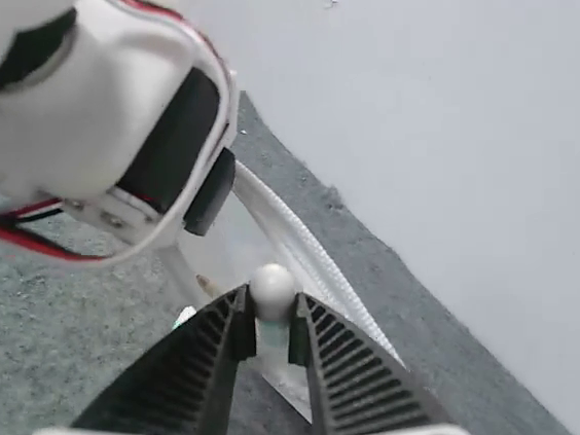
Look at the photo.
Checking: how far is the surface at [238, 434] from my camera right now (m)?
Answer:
Close to 0.315m.
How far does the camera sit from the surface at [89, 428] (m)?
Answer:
Roughly 0.078m from the viewpoint.
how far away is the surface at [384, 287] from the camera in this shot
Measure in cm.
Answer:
It's 53.3cm away.
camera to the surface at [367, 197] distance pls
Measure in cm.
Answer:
The depth is 61.8cm.
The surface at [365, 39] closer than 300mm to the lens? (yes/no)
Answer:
No.
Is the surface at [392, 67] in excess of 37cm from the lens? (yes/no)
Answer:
Yes.
